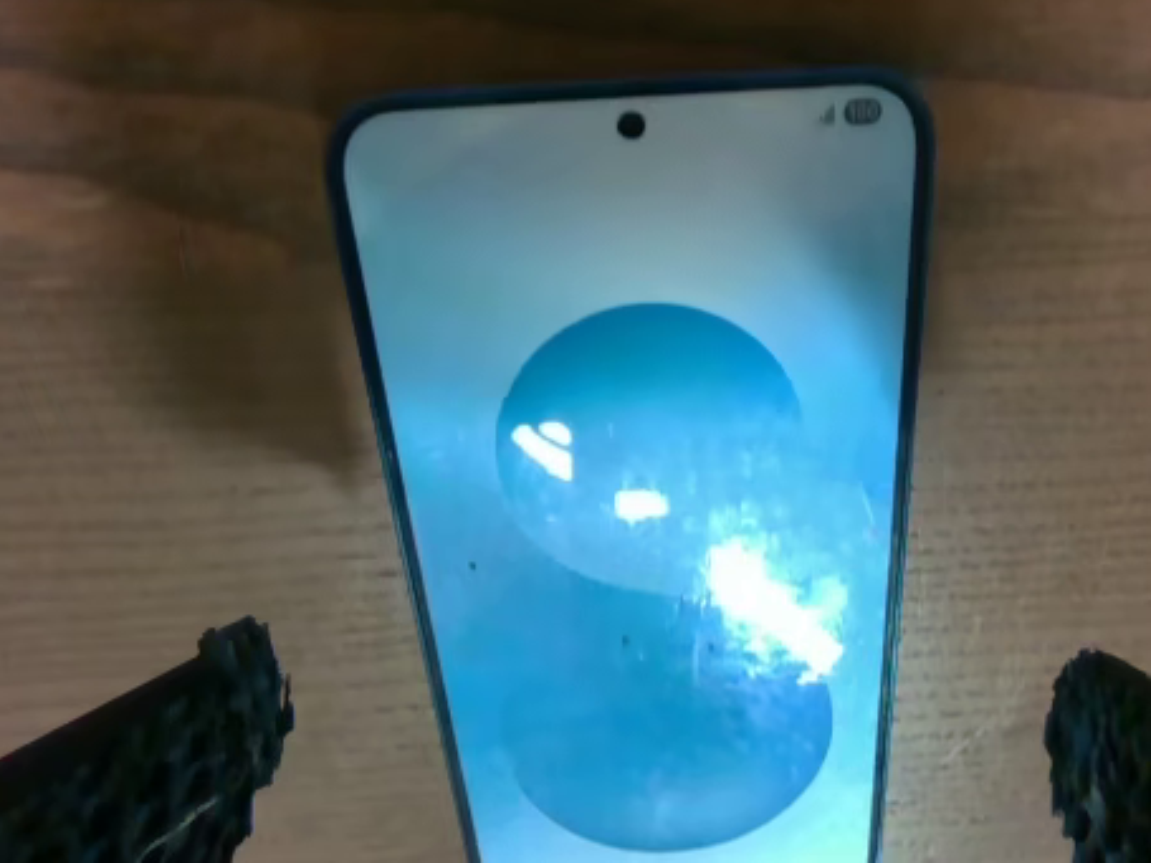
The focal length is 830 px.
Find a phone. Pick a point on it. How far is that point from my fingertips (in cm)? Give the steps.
Where the fingertips would meet: at (659, 700), depth ≈ 9.5 cm
Phone: at (636, 246), depth ≈ 10.5 cm
Forward = object depth - fingertip depth = 10.5 - 9.5 = 1.0 cm
Right of the fingertips ≈ -0.3 cm
Down from the fingertips ≈ -5.4 cm
Distance = √(forward² + right² + down²) = √(1.0² + (-0.3)² + (-5.4)²) = 5.5 cm
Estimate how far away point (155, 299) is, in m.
0.112
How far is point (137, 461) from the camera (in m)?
0.121
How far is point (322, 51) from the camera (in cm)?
10.2
